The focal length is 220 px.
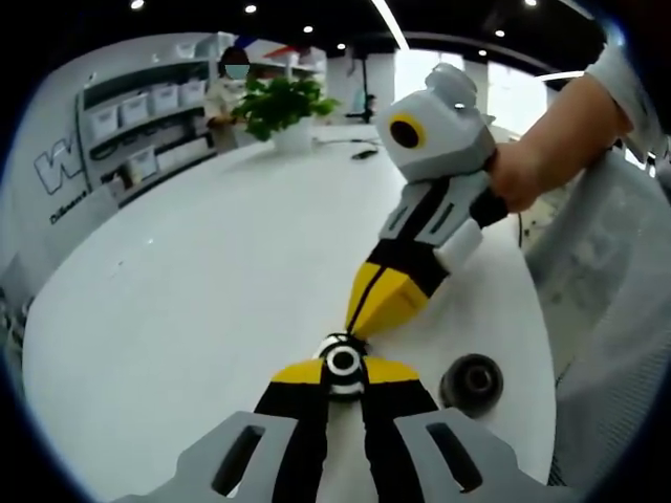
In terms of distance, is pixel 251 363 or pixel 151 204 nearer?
pixel 251 363

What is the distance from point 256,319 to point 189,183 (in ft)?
2.18

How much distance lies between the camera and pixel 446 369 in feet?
0.42

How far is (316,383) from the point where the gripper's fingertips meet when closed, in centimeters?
3.6

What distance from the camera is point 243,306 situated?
0.602 ft

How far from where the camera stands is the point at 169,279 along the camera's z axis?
0.22 meters

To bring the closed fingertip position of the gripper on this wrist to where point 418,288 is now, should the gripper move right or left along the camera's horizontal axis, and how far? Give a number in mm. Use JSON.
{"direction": "right", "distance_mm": 40}

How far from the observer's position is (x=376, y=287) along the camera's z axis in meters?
0.13

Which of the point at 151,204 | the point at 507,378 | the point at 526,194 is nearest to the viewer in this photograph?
the point at 507,378

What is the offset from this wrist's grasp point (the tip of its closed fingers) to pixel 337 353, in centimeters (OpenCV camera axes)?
(-0.5, -0.1, 0.9)

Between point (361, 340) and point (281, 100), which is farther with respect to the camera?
point (281, 100)

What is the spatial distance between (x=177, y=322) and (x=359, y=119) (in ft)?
7.18

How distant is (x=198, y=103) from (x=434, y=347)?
2.53m

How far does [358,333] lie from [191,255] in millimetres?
251

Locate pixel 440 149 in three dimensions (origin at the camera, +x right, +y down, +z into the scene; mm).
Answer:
(66, -71, 124)

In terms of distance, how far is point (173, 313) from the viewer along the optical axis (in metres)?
0.17

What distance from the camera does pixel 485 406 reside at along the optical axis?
8.7cm

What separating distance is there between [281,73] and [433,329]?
3825 mm

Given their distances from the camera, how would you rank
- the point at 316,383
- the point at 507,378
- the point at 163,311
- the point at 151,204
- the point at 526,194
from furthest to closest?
1. the point at 151,204
2. the point at 163,311
3. the point at 526,194
4. the point at 507,378
5. the point at 316,383

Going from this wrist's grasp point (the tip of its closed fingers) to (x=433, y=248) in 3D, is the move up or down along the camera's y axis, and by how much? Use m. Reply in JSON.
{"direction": "up", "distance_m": 0.063}

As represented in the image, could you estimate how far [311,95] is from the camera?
0.58 meters

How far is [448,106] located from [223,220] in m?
0.34

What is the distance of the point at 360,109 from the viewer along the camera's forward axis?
1.75 m

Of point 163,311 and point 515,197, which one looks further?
point 163,311

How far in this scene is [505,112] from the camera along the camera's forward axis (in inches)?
109.52

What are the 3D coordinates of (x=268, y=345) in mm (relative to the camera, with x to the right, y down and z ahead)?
(-54, 66, 153)

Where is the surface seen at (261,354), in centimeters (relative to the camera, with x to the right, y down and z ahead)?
(-5.8, 7.2, 14.6)
